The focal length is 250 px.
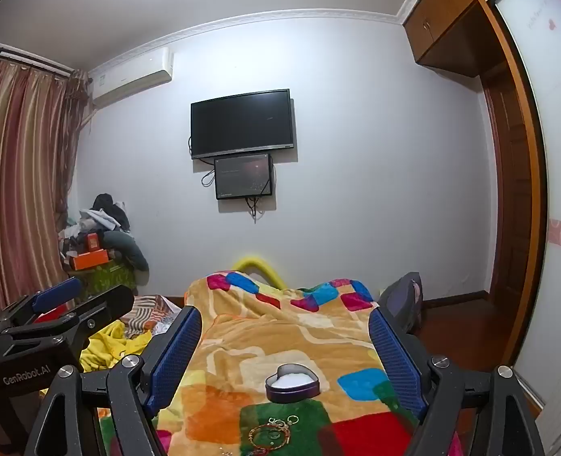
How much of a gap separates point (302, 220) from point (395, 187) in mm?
718

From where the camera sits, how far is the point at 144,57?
1.519 metres

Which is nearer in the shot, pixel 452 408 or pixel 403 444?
pixel 452 408

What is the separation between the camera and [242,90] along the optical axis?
5.421ft

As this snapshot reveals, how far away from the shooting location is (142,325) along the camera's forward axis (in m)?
1.024

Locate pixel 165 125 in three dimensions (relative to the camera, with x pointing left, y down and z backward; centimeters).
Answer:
(90.9, -83.0, -172.2)

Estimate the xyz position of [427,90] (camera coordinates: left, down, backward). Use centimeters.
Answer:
(-117.0, -113.3, -154.1)

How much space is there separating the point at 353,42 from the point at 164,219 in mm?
2071

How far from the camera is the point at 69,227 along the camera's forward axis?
5.326 ft

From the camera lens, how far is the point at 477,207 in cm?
162.1

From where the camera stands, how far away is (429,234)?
5.523 ft

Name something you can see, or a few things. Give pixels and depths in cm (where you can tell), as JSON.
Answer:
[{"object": "dark television", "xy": [242, 124], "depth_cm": 161.7}, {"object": "reddish beaded bracelet", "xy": [268, 433]}]

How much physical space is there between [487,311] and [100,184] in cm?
359.1

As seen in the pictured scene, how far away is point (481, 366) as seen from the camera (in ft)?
3.111

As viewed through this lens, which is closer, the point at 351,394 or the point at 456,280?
the point at 351,394

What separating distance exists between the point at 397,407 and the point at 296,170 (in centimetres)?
155.7

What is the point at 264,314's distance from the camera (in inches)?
33.22

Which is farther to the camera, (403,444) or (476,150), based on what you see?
(476,150)
